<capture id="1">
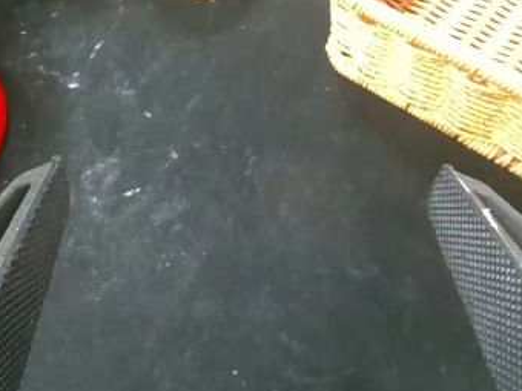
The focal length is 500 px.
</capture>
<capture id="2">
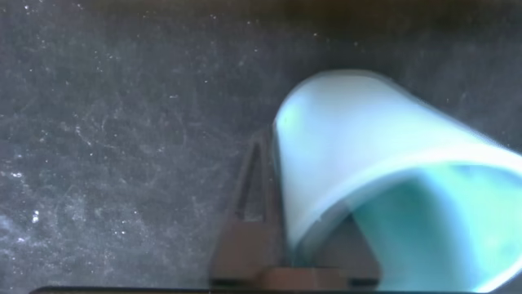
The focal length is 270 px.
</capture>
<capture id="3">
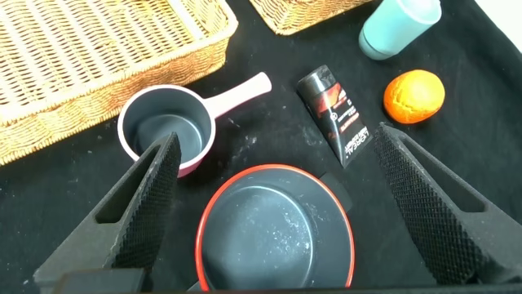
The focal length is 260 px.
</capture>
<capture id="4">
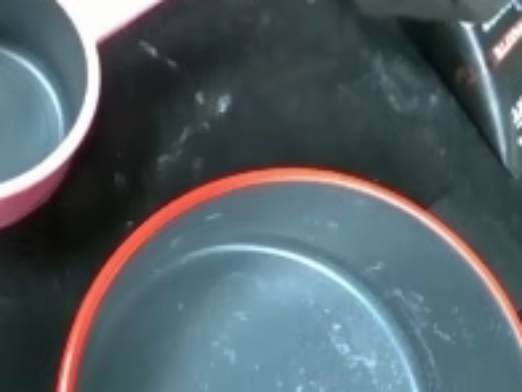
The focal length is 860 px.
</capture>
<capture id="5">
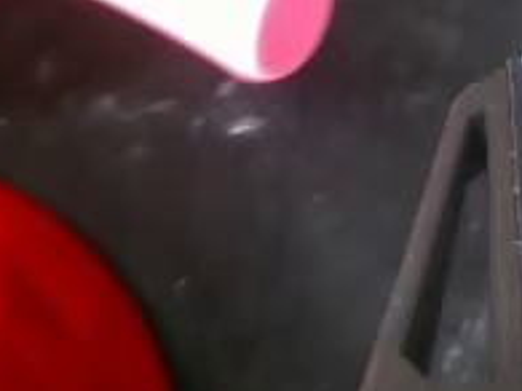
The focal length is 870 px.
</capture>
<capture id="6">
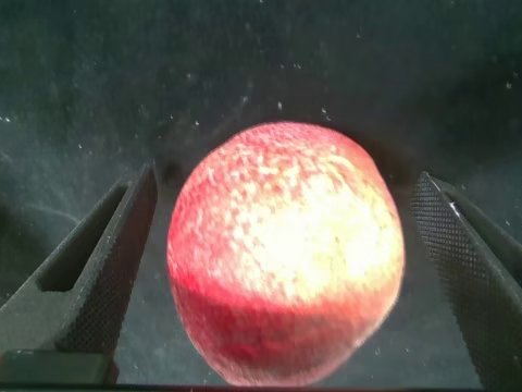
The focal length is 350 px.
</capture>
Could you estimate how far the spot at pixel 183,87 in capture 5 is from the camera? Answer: 8.5 inches
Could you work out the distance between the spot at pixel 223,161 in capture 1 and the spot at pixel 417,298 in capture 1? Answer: 5.3 inches
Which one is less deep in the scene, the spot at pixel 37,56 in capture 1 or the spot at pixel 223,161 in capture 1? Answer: the spot at pixel 223,161 in capture 1
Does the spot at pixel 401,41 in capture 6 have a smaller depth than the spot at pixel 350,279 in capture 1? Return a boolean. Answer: true
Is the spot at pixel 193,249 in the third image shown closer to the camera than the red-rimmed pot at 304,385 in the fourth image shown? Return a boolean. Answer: true
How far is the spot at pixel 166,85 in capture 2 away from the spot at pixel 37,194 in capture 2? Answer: 4.5 inches
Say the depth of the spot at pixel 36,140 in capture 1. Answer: 13.4 inches
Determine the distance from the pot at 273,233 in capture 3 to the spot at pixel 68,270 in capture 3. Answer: 9.9 inches
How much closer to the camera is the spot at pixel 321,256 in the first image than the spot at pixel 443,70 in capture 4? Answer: 3.7 inches
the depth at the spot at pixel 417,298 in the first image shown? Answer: 10.4 inches
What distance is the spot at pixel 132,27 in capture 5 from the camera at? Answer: 8.5 inches
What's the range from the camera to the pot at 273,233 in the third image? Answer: 11.6 inches
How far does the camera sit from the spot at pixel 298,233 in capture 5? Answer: 8.5 inches
